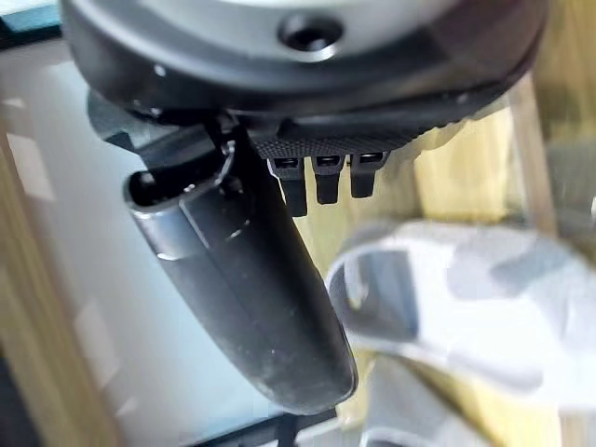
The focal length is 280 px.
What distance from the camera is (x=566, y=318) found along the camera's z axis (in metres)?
0.115

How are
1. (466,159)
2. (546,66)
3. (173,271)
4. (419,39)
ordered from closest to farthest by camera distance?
(419,39) < (173,271) < (546,66) < (466,159)

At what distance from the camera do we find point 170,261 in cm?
6.1

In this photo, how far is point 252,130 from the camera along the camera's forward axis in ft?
0.204

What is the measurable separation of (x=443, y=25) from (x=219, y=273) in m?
0.058

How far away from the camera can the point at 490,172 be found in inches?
5.30

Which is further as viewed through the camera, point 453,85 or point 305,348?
point 305,348

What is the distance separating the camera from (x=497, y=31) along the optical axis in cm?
4.3

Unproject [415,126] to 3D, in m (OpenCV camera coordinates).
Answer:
(0.026, -0.022, 0.060)

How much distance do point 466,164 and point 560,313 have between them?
0.259ft

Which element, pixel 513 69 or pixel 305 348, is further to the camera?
pixel 305 348

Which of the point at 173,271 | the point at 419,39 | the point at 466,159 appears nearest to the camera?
the point at 419,39

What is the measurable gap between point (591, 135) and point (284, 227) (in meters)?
0.124

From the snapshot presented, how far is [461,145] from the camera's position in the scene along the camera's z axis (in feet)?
0.481

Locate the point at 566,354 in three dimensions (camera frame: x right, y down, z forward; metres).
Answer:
(0.115, 0.053, 0.118)

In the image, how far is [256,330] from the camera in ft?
0.228

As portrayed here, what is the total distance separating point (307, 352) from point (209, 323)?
2.8cm

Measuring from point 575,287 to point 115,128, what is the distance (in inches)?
6.35

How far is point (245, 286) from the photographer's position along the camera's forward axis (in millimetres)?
63

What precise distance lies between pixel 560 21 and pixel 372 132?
10.3 cm

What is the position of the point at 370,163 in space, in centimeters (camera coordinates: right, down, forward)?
(2.8, -2.6, 10.9)

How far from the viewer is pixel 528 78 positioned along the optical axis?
0.112m

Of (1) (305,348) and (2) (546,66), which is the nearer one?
(1) (305,348)
